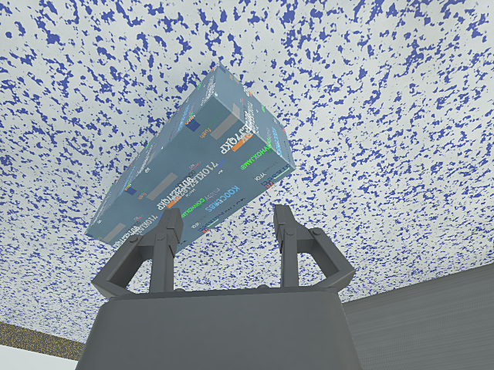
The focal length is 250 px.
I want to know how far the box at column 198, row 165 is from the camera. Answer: The image puts the box at a depth of 17.6 cm.
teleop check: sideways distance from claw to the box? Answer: In the left-right direction, the box is displaced from the claw by 2.1 cm to the left.
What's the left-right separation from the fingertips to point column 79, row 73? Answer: Seen from the wrist camera, point column 79, row 73 is offset from the fingertips by 11.7 cm to the left.
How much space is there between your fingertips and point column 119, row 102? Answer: Straight-line range from the fingertips to point column 119, row 102: 14.2 cm.
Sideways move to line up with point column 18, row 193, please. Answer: Relative to the jaws, the side-to-side position of point column 18, row 193 is 24.2 cm to the left.
